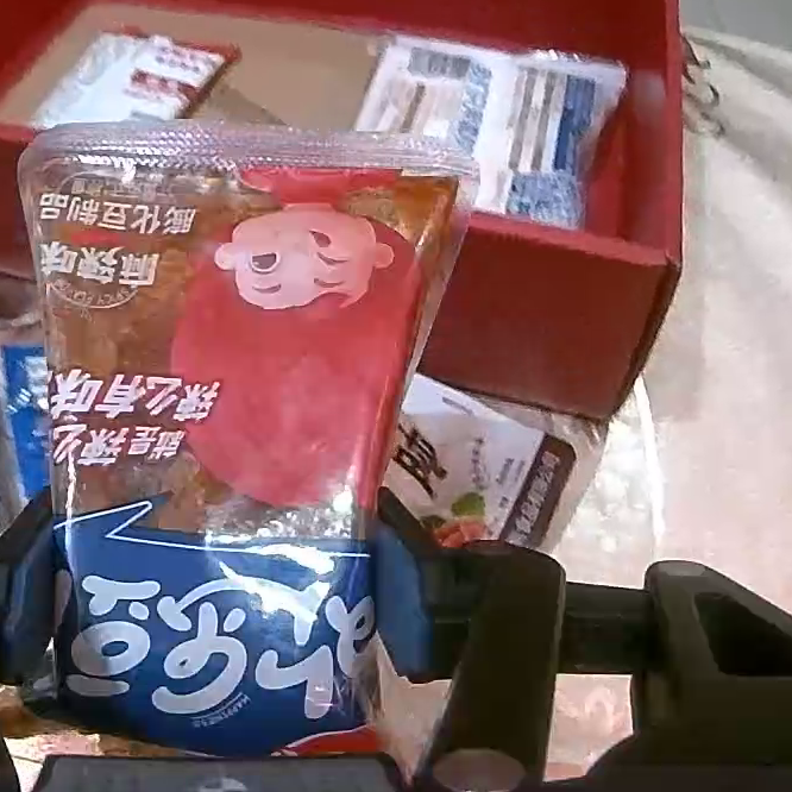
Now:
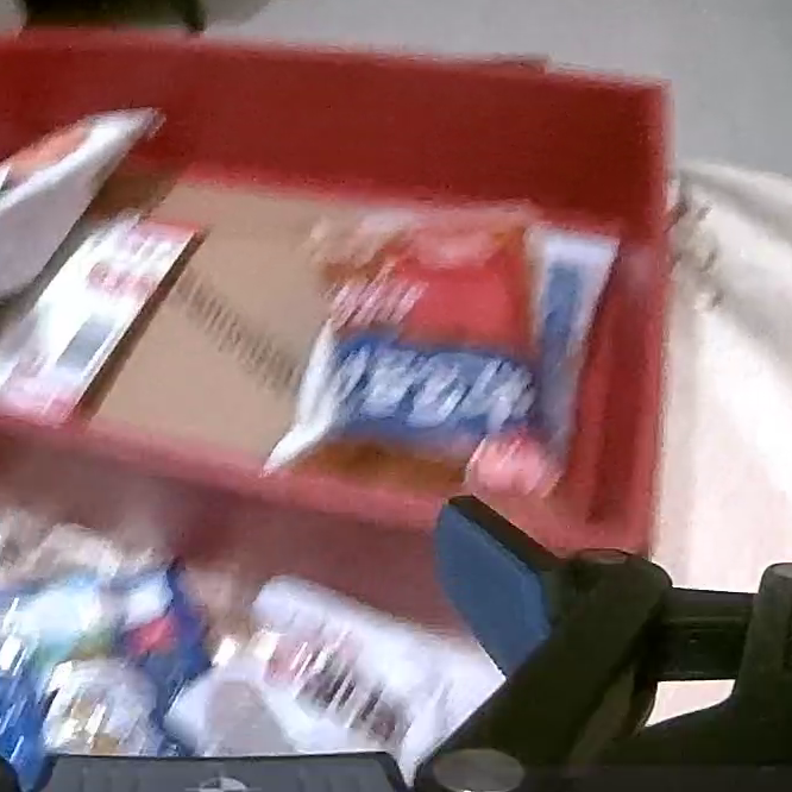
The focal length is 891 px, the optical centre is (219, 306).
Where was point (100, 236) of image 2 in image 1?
[137, 50]
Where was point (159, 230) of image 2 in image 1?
[193, 50]
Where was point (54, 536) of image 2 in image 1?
hidden
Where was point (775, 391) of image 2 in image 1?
[776, 209]
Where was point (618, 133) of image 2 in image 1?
out of view
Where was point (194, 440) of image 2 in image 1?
hidden
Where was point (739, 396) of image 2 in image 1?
[742, 209]
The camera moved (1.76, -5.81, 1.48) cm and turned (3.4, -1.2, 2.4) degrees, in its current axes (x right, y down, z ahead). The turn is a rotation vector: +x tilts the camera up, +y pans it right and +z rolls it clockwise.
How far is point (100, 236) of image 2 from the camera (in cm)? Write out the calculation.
Match in image 1: (137, 50)
Lens distortion: too large to triangulate
Depth by eye ≈ 36.1 cm
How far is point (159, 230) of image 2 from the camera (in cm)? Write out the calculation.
Match in image 1: (193, 50)
Lens distortion: too large to triangulate
Depth by eye ≈ 36.8 cm
